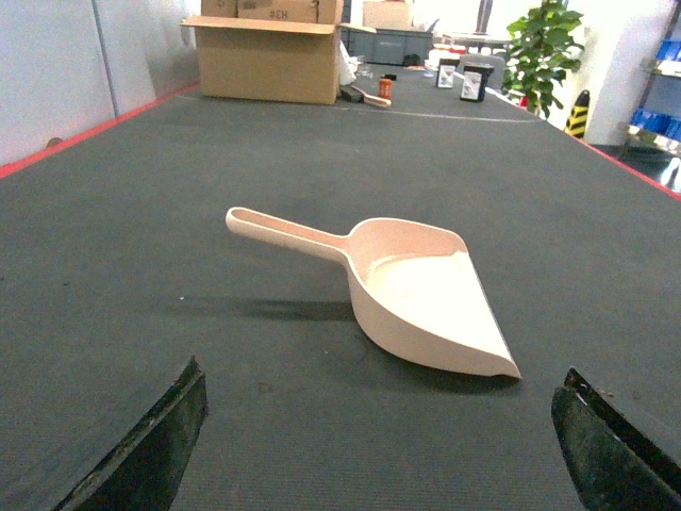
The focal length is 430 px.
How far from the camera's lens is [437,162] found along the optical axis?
949mm

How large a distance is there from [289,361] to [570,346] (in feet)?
0.90

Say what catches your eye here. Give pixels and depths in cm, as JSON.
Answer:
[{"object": "tray", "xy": [415, 293], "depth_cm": 47.6}]

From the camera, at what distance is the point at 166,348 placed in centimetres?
38.5

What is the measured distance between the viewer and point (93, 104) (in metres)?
1.02

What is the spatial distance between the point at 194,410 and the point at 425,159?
0.94m

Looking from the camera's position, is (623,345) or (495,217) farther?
(495,217)

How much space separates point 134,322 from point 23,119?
66.6cm

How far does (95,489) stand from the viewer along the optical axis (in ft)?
0.21

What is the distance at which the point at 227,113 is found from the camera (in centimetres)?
128.7

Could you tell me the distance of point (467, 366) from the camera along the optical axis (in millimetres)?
369

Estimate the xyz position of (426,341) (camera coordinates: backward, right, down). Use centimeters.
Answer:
(-36.1, 6.4, 6.4)

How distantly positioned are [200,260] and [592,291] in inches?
18.71

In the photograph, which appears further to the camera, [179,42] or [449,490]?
[179,42]

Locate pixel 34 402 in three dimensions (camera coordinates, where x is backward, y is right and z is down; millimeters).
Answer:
(-327, -243, 106)

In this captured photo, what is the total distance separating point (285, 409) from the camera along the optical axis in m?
0.34

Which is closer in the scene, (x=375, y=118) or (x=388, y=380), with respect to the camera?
(x=388, y=380)

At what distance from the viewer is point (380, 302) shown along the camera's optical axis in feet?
1.19
